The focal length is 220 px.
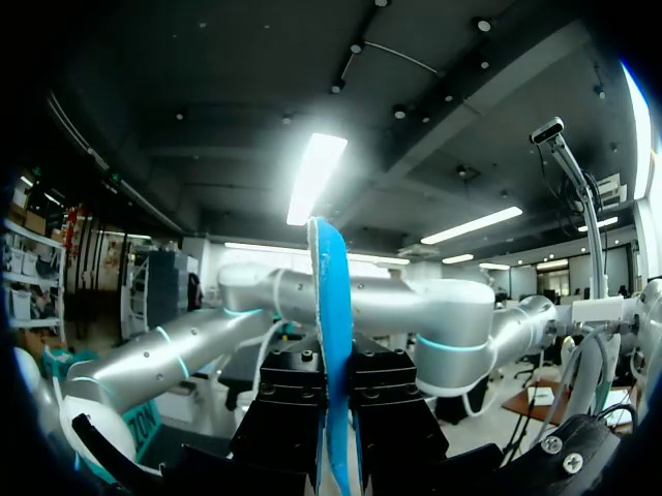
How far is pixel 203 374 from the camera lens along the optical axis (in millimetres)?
1028

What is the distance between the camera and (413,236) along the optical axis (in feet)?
17.153

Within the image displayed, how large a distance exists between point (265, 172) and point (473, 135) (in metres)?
3.046

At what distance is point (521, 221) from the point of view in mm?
3641

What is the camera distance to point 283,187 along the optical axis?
12.038 ft

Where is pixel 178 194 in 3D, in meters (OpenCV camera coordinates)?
(-3.573, -1.336, 3.830)

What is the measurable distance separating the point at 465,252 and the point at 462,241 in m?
0.377

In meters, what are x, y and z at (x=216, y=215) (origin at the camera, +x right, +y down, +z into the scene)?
(-3.173, -1.018, 5.066)

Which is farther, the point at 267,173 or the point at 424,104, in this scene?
the point at 267,173

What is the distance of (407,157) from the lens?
85.02 inches

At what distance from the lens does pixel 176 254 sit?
1.485 metres

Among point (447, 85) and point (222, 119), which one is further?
point (222, 119)

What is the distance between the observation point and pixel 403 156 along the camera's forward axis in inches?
84.93

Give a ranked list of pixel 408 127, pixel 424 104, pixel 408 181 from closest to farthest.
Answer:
pixel 424 104 < pixel 408 127 < pixel 408 181

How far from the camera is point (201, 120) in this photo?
2012mm

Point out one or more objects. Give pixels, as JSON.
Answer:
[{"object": "insole", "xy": [331, 310]}]

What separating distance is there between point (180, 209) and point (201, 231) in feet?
3.302

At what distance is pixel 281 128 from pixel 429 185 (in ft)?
7.320
